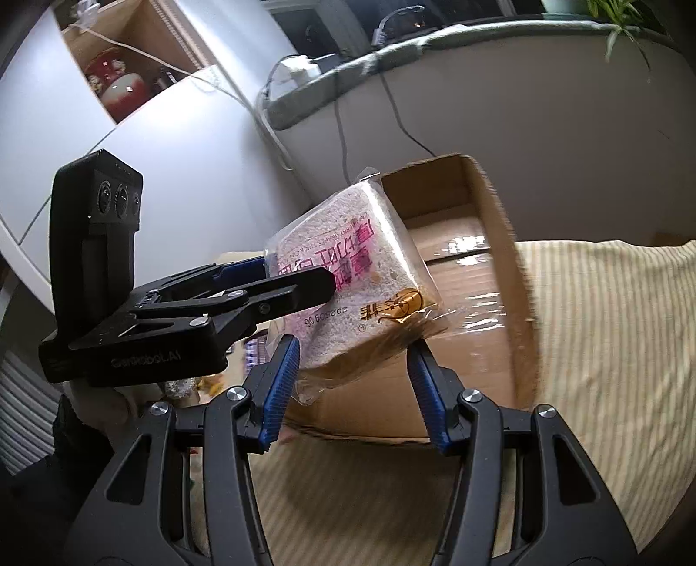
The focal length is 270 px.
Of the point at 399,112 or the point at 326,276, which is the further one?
the point at 399,112

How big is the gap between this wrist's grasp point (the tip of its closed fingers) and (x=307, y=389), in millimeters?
31

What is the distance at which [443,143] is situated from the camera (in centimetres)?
45.1

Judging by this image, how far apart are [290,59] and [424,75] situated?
298 millimetres

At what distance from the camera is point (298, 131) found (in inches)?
22.44

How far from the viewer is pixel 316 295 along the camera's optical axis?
121mm

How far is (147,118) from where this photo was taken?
0.371m

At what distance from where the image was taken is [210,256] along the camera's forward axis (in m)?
0.549

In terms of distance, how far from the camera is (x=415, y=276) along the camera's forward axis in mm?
109

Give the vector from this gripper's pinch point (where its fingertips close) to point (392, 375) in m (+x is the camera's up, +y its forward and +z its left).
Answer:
(-0.042, 0.068, -0.032)

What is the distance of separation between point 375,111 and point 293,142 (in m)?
0.240

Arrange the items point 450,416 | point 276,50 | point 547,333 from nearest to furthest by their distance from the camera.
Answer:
point 450,416 → point 547,333 → point 276,50

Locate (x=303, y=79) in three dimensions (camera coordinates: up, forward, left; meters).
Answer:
(0.430, 0.471, 0.102)

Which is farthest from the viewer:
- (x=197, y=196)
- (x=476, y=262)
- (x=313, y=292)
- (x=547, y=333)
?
(x=197, y=196)

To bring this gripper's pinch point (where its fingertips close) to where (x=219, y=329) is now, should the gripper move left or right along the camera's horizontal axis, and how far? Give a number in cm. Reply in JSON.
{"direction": "left", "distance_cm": 4.5}

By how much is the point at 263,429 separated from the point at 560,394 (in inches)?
7.05

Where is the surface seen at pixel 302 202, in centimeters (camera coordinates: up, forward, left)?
(21.0, 75.7, 13.7)

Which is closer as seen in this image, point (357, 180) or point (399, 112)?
point (399, 112)

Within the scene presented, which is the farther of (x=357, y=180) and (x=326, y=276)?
(x=357, y=180)

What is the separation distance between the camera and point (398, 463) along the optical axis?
5.96 inches

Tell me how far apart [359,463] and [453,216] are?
0.830 ft

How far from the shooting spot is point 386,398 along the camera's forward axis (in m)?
0.187

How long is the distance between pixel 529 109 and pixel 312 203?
626mm

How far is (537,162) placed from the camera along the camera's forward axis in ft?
1.251

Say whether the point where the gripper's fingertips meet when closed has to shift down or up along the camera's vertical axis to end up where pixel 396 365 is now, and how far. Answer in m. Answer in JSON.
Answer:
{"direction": "down", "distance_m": 0.035}

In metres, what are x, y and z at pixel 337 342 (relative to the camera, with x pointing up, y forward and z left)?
(-0.030, 0.114, 0.005)

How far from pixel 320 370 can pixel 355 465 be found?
11.0 centimetres
